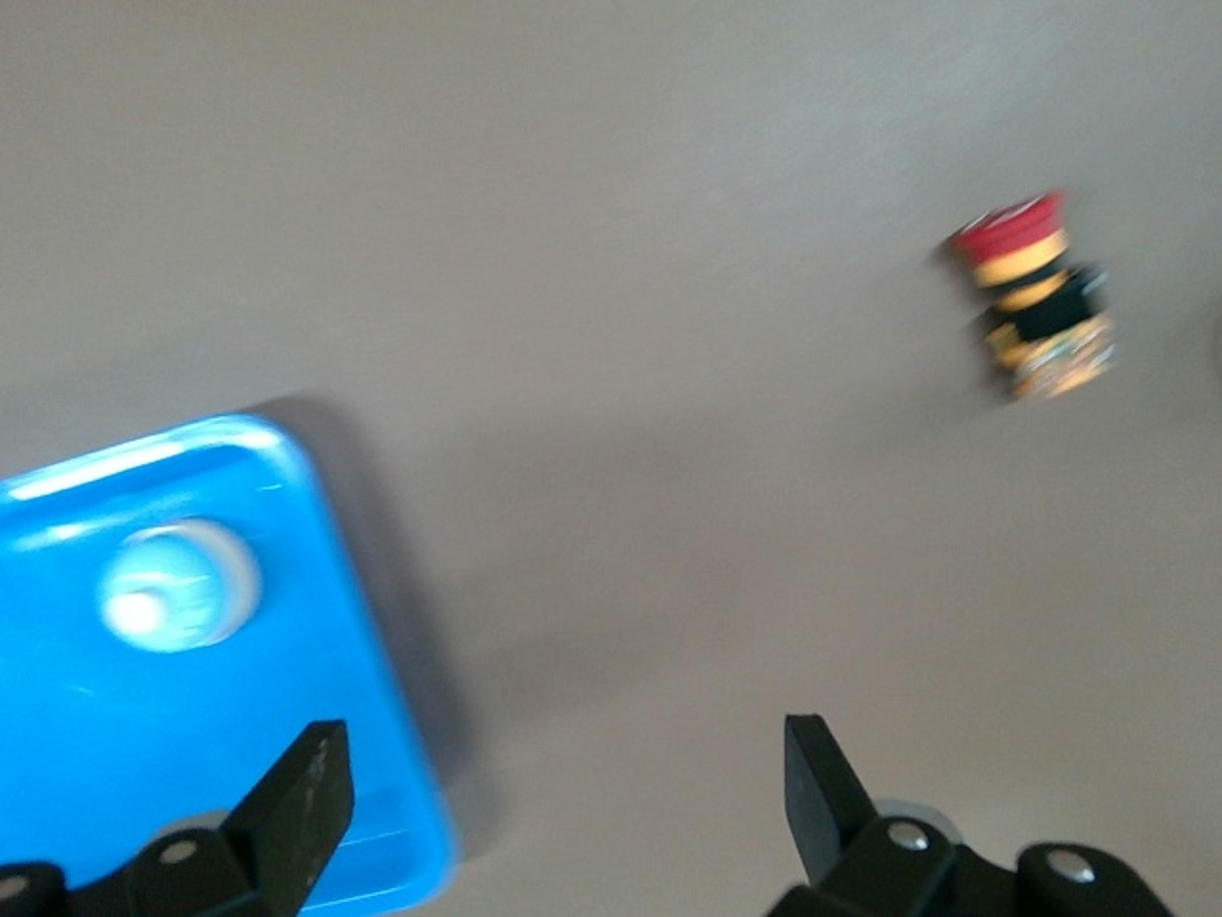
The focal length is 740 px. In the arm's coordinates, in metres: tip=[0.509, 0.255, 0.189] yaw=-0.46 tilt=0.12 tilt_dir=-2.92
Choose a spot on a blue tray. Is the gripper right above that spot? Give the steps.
Blue tray: at (128, 740)
Where the gripper would land: (627, 507)
Error right in the picture ≈ -0.270 m
Error up in the picture ≈ -0.128 m
Picture right, in the arm's axes = (cos(yaw), sin(yaw)) = (cos(-0.46), sin(-0.46)) = (0.896, -0.444)
Picture up, in the arm's axes = (-sin(yaw), cos(yaw)) = (0.444, 0.896)
Move = error right · picture right + error up · picture up = -0.270 · (0.896, -0.444) + (-0.128) · (0.444, 0.896) = (-0.299, 0.005) m
New position = tip + move = (0.509, 0.255) + (-0.299, 0.005) = (0.210, 0.260) m
Distance to move = √((-0.299)² + 0.005²) = 0.299 m
Lined up (within 0.02 m)? 0.299 ≥ 0.02, so no
